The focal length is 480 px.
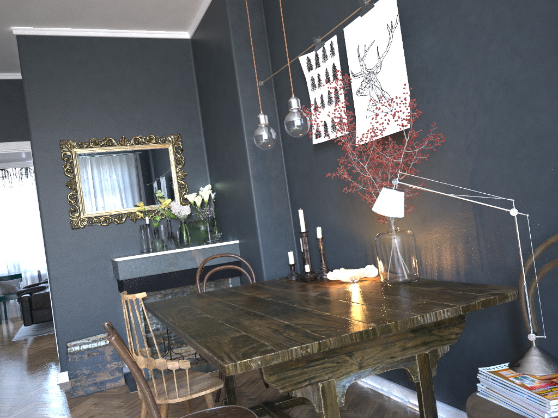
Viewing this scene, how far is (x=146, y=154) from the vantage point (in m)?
4.41

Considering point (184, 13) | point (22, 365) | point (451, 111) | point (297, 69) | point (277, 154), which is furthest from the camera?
point (22, 365)

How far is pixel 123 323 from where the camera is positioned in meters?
4.26

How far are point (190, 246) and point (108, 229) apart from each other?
788 millimetres

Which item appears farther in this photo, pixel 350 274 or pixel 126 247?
pixel 126 247

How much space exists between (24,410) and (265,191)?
2322 millimetres

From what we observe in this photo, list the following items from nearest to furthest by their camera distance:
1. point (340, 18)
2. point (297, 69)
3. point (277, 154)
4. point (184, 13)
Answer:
1. point (340, 18)
2. point (297, 69)
3. point (277, 154)
4. point (184, 13)

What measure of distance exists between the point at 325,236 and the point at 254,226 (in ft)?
2.09

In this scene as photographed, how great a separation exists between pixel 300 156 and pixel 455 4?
1650mm

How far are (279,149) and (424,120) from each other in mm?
1625

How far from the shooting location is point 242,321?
181 cm

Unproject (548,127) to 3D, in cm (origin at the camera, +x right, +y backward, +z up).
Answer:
(95, -170, 31)

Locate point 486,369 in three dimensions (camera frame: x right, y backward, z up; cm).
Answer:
(65, -151, -48)

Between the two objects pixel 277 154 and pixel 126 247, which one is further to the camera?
pixel 126 247

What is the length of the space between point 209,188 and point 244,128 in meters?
1.10

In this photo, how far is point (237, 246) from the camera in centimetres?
408

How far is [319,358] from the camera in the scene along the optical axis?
1557 millimetres

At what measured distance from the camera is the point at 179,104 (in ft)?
15.0

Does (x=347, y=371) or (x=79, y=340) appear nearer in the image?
(x=347, y=371)

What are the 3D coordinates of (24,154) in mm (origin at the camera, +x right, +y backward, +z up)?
(-2881, -5476, 702)

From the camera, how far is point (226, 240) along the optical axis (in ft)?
14.4

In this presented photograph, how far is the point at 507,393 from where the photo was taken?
4.59 ft

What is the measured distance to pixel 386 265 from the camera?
2.13 meters
